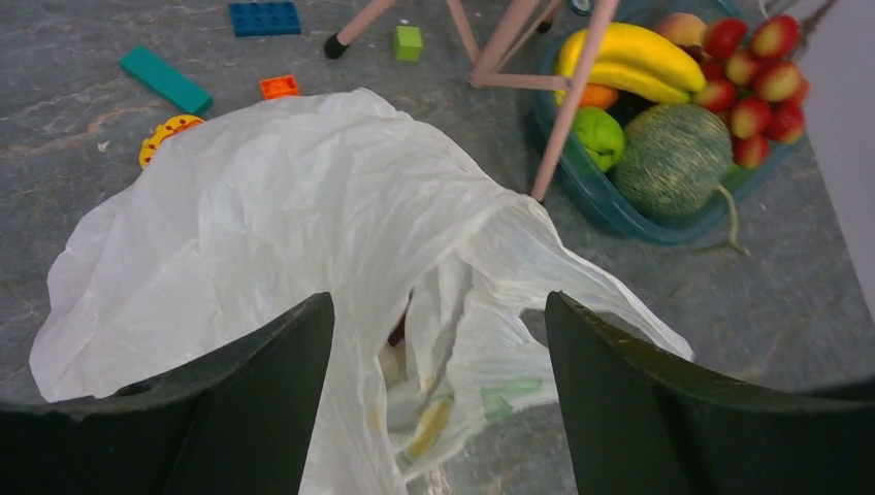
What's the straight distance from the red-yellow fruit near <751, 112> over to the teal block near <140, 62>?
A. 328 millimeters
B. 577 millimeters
B
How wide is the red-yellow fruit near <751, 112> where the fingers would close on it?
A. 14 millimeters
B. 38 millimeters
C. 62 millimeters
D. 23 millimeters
B
